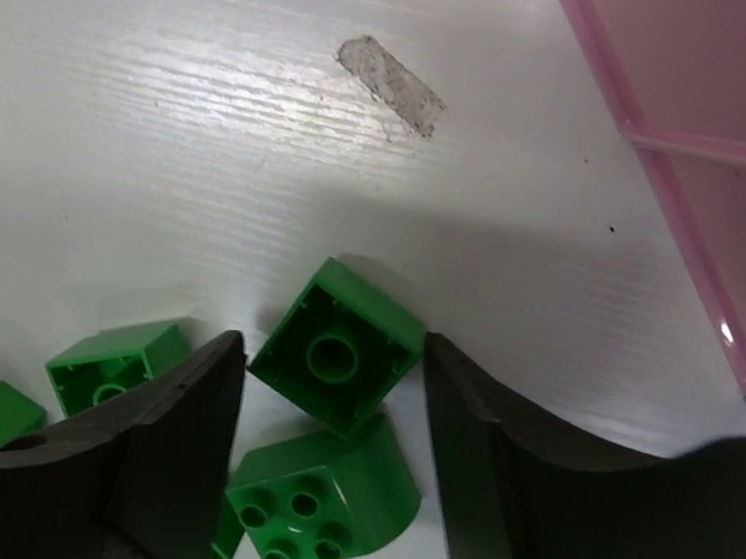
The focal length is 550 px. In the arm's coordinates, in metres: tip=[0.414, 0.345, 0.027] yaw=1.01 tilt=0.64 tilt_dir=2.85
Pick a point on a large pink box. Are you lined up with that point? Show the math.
Large pink box: at (683, 23)
Going straight down, the gripper lands at: (332, 346)
Offset right in the image ≈ 0.078 m
Offset up in the image ≈ 0.079 m
Image right, in the arm's axes = (cos(yaw), sin(yaw)) = (cos(1.01), sin(1.01)) = (0.532, 0.847)
Image up, in the arm's axes = (-sin(yaw), cos(yaw)) = (-0.847, 0.532)
Move = offset right × image right + offset up × image up = 0.078 × (0.532, 0.847) + 0.079 × (-0.847, 0.532) = (-0.025, 0.108) m
Goal = tip + move = (0.414, 0.345) + (-0.025, 0.108) = (0.389, 0.453) m
Length of the move = √((-0.025)² + 0.108²) = 0.111 m
Lined up (within 0.02 m)? 0.111 ≥ 0.02, so no
